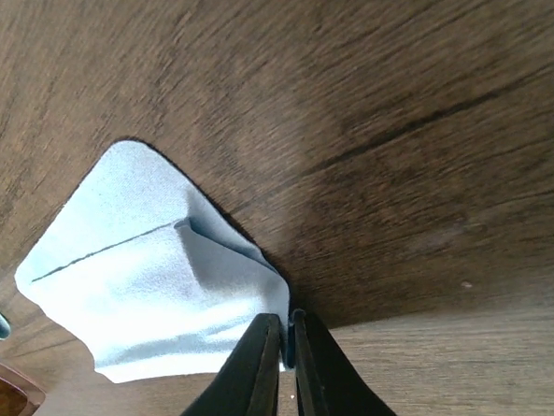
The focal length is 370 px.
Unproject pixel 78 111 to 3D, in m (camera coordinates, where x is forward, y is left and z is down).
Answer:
(0.079, 0.043, -0.021)

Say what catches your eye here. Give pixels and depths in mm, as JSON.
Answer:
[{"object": "flat blue cloth", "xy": [151, 288], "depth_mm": 112}]

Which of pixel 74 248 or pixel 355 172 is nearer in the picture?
pixel 355 172

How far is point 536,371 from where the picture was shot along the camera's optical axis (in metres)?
0.078

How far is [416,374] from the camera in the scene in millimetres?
96

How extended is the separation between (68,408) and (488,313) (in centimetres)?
38.4

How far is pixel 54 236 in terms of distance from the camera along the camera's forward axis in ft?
0.392

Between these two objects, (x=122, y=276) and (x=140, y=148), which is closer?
(x=140, y=148)

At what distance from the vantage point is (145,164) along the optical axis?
8.1 cm

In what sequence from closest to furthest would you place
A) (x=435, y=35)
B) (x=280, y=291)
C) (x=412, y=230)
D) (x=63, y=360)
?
1. (x=435, y=35)
2. (x=412, y=230)
3. (x=280, y=291)
4. (x=63, y=360)

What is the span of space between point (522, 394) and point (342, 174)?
2.81 inches

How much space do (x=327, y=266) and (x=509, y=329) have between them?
0.128 ft

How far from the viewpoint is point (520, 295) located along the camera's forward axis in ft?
0.219

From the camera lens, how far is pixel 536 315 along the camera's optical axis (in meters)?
0.069

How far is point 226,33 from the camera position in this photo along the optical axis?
55 mm

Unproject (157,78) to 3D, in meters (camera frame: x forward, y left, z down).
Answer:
(0.066, 0.022, -0.023)

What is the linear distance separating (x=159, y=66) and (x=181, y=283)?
0.200ft

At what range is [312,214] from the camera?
0.073 m
